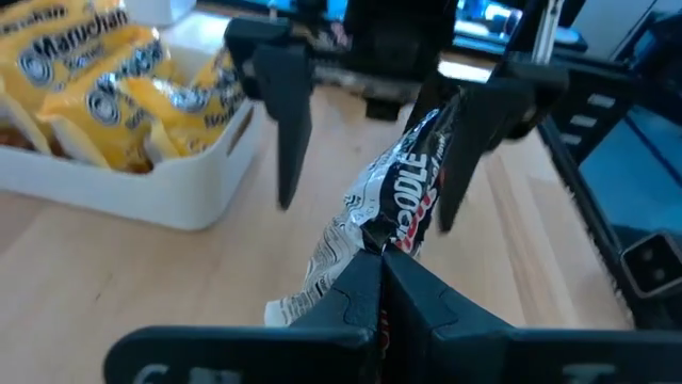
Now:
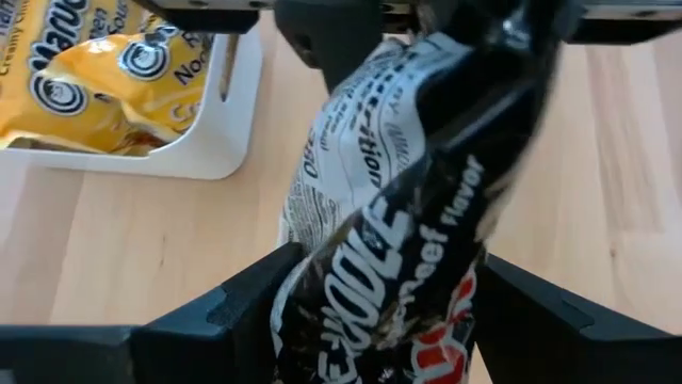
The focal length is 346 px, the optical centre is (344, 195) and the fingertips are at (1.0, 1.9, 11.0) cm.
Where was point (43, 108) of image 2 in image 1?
[88, 110]
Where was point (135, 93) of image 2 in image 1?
[171, 118]
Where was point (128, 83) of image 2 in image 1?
[169, 110]
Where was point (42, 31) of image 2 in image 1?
[115, 69]
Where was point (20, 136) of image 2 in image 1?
[62, 120]
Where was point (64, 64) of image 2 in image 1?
[129, 84]
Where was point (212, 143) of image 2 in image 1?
[207, 183]
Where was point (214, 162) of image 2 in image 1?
[197, 206]
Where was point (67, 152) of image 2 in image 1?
[69, 161]
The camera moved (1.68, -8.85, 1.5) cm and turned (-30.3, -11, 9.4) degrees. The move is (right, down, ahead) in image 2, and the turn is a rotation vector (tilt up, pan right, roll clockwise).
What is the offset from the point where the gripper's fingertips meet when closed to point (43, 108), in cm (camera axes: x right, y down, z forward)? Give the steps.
In image 1: (88, 110)
Lens distortion: small
Corrected for the turn = (88, 110) rotated by (30.3, 11, -9.4) degrees = (101, -55)
Disparity in y = -55 − 108 = -163 px
Pixels from centre = -55 − 195 = -250 px
Depth = (focal length × move down − pixels from centre × move ahead) / disparity = (346 × (-8.85) − (-250) × 1.5) / (-163) = (-3062.1 − (-375)) / (-163) = -2687.1 / (-163) = 16.5 cm
Right of the camera ≈ -14.6 cm
Down from the camera ≈ -4.2 cm
From the fingertips = (right, down, depth) − fingertips = (-14.6, -4.2, 16.5) − (1.0, 1.9, 11.0) = (-15.6, -6.1, 5.5) cm
Between the fingers? no
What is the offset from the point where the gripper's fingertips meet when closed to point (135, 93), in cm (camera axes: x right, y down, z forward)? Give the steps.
In image 1: (171, 118)
Lens distortion: small
Corrected for the turn = (171, 118) rotated by (30.3, 11, -9.4) degrees = (185, -70)
Disparity in y = -70 − 93 = -163 px
Pixels from centre = -70 − 195 = -265 px
Depth = (focal length × move down − pixels from centre × move ahead) / disparity = (346 × (-8.85) − (-265) × 1.5) / (-163) = (-3062.1 − (-397.5)) / (-163) = -2664.6 / (-163) = 16.3 cm
Right of the camera = (x − centre x) × depth / focal length = (135 − 344) × 16.3 / 346 = -9.8 cm
Down from the camera = (y − centre y) × depth / focal length = (93 − 195) × 16.3 / 346 = -4.8 cm
From the fingertips = (right, down, depth) − fingertips = (-9.8, -4.8, 16.3) − (1.0, 1.9, 11.0) = (-10.8, -6.7, 5.3) cm
Between the fingers? no
